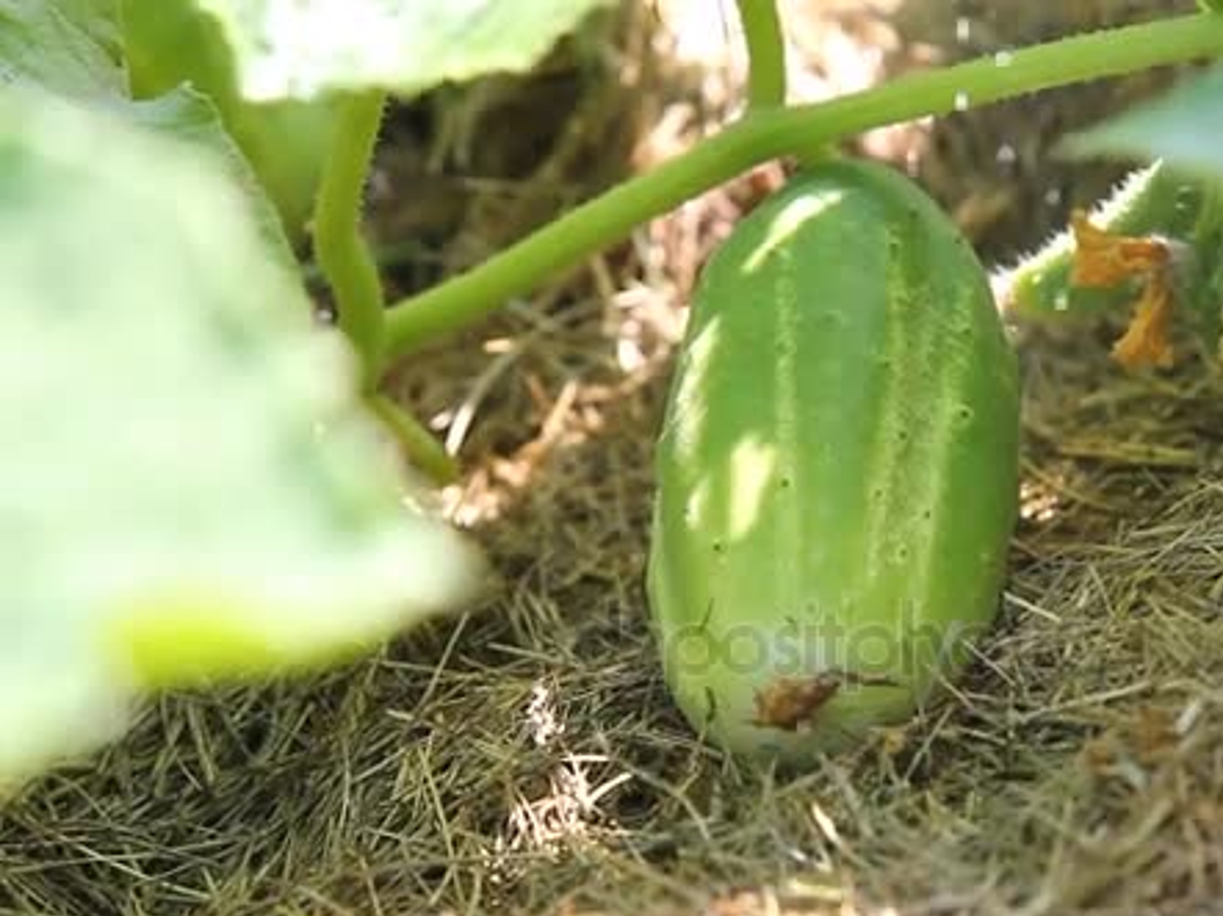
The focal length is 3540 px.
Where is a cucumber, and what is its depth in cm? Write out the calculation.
Location: (831, 469)
Edges: (792, 762), (875, 164)
Size in pixels = √((875 − 792)² + (762 − 164)²) = 604 px
Physical size ≈ 10.5 cm
Depth = focal length × physical size / size in pixels = 3540 × 10.5 / 604 = 61.5 cm
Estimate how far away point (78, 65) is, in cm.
64.0
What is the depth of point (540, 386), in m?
0.765
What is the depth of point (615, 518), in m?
0.708
